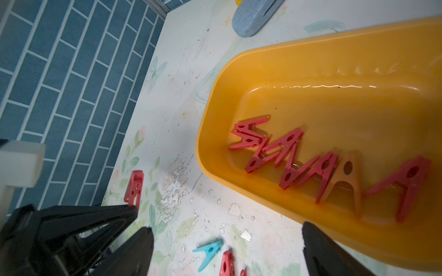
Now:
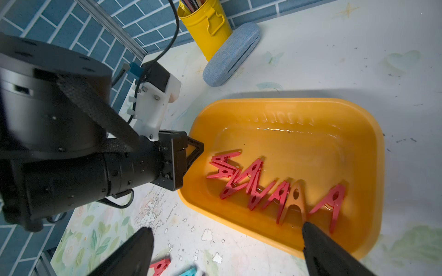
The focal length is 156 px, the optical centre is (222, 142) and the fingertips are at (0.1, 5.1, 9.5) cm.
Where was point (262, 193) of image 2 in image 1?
[299, 169]
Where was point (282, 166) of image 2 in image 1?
[327, 134]
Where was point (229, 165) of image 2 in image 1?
[255, 133]
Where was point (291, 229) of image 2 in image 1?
[336, 211]
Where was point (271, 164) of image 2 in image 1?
[312, 132]
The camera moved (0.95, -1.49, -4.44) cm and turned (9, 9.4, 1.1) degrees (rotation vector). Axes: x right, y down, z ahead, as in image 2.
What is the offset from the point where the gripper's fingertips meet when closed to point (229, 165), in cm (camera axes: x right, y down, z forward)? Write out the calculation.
In image 1: (255, 133)
Lens distortion: small
Corrected for the turn = (255, 133) rotated by (-9, -9.4, -1.1) degrees = (229, 157)
Shift in y = 157 − 165 = -8 px, too small to triangulate
Depth by eye ≈ 27.9 cm
Right of the camera ≈ 1.3 cm
Down from the camera ≈ 3.9 cm
From the fingertips = (right, down, depth) − fingertips = (1.3, 3.9, 27.9) − (0.1, 5.1, 9.5) = (1.2, -1.2, 18.4) cm
Would the fingertips close on that exact spot? no
